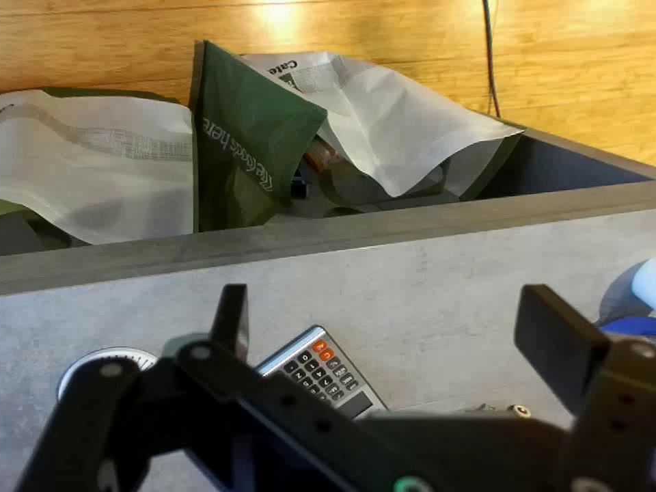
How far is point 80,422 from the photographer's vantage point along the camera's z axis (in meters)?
0.089

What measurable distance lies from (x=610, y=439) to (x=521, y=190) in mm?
852

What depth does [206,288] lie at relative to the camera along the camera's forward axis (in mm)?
442

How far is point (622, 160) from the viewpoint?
74.7 centimetres

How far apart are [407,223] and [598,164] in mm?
375

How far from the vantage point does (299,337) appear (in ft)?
1.642

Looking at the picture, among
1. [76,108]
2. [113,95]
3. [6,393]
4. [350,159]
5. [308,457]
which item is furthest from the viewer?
[113,95]

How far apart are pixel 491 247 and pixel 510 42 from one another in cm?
88.4

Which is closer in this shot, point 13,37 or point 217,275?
point 217,275

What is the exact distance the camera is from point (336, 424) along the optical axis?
0.086 metres

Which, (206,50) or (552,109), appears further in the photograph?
(552,109)

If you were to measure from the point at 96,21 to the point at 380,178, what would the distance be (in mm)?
615

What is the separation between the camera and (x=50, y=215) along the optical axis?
57.8 cm

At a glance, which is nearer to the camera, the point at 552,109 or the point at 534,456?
the point at 534,456

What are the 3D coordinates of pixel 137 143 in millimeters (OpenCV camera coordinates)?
(-331, -178, 846)

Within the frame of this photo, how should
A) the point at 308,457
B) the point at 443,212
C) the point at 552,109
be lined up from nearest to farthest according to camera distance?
the point at 308,457, the point at 443,212, the point at 552,109

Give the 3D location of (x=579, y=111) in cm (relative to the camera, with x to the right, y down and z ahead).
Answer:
(65.0, -35.0, 136.8)

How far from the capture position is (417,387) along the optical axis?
0.584 meters

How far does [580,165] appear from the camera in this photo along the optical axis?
77.1 cm

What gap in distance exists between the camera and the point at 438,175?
880 millimetres

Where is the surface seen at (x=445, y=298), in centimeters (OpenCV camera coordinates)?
(12.4, 5.6, 54.2)

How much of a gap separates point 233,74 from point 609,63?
39.53 inches

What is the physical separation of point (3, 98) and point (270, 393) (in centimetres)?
100.3
